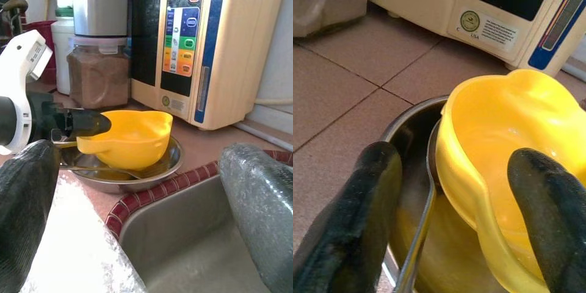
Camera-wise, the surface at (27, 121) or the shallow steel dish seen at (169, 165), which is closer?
The surface at (27, 121), by the look of it.
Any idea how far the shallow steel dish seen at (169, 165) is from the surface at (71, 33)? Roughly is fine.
Roughly 16in.
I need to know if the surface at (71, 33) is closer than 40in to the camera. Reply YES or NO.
YES.
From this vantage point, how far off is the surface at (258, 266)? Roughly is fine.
About 3in.
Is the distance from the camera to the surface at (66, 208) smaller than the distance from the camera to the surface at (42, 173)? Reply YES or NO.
NO.
